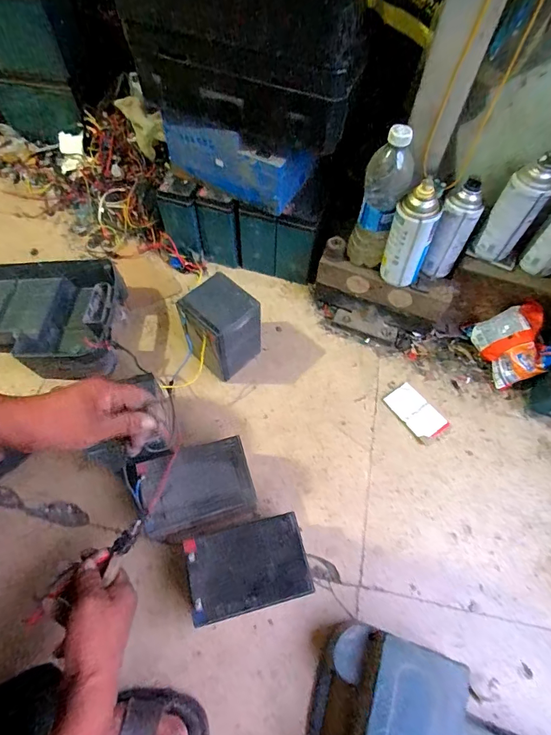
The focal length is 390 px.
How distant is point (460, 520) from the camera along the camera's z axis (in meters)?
0.613

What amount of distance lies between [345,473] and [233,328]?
0.297 meters

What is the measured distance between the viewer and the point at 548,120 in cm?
53.4

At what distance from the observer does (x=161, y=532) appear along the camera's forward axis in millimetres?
508

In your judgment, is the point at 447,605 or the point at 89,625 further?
the point at 447,605

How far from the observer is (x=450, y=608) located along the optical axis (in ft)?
1.832

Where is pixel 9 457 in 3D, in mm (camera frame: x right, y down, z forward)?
(-415, 140, 613)

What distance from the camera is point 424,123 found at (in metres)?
0.564

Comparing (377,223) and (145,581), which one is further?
(377,223)

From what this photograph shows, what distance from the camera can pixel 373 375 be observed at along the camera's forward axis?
2.423 ft

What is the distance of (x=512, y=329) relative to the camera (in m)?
0.692

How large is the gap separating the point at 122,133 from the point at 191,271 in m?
0.391

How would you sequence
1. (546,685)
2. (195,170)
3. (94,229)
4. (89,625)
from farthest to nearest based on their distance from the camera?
(94,229) > (195,170) > (546,685) > (89,625)

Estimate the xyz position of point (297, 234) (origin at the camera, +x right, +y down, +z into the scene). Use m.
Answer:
(0.042, -0.250, 0.738)

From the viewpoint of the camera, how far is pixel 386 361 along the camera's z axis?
75.2 cm

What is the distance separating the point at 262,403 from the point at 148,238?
0.466 meters

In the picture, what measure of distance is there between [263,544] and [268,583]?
4.4 centimetres

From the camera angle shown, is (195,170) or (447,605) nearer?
(447,605)

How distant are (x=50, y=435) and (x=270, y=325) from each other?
0.475m

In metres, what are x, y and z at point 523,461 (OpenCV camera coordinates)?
(0.422, 0.160, 0.669)

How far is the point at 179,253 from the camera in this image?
0.833 m

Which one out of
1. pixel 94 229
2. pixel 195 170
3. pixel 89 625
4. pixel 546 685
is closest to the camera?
pixel 89 625

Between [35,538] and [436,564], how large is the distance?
1.970ft
